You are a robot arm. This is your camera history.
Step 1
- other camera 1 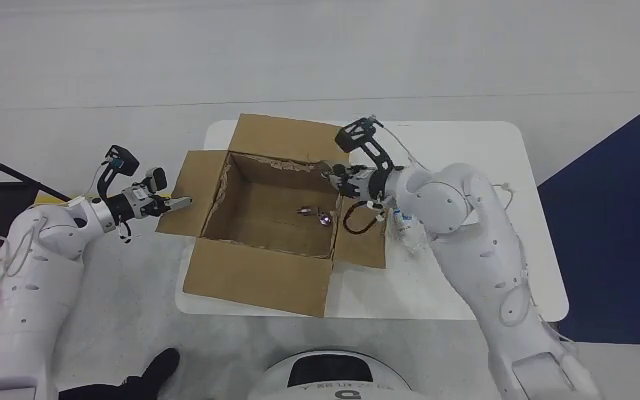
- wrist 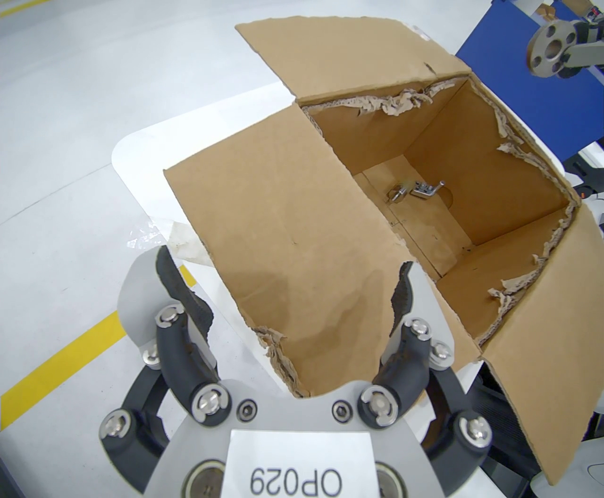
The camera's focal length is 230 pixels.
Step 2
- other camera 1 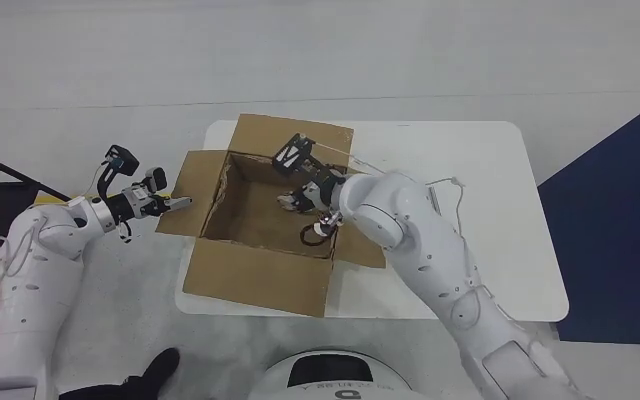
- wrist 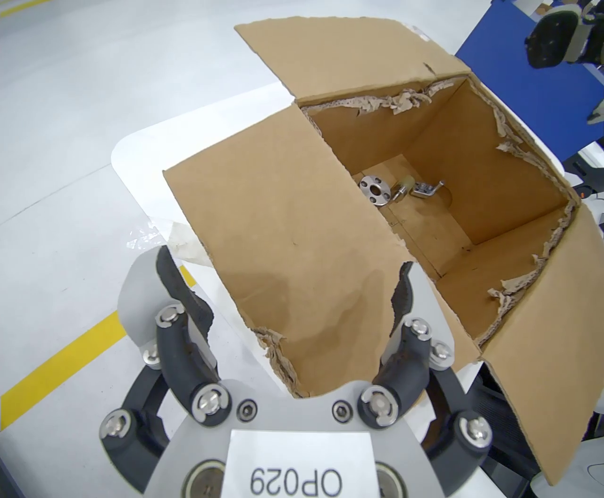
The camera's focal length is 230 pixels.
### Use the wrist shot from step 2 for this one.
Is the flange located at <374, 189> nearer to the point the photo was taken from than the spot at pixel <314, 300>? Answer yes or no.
No

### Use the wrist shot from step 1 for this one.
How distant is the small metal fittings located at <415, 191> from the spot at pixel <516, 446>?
Somewhere around 79.5cm.

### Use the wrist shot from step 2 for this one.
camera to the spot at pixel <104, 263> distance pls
About 84.3cm.

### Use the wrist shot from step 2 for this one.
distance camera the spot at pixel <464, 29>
Its depth is about 244.1cm.

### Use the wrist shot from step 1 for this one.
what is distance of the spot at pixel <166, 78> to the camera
Approximately 121.3cm.

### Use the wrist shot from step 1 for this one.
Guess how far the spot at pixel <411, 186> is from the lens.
Its depth is about 40.2cm.

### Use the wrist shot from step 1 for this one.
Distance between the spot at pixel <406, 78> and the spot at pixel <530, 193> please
roughly 23.3cm

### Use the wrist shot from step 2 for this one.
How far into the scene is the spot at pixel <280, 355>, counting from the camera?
Maybe 13.5cm.

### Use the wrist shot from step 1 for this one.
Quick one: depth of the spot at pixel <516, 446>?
The camera is 55.2cm from the spot at pixel <516, 446>.

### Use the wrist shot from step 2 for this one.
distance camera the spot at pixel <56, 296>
I'd estimate 76.7cm.

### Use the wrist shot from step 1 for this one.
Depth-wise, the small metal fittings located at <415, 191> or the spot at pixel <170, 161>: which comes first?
It's the spot at pixel <170, 161>.

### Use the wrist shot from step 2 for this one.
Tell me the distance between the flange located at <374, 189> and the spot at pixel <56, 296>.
My estimate is 110.7cm.

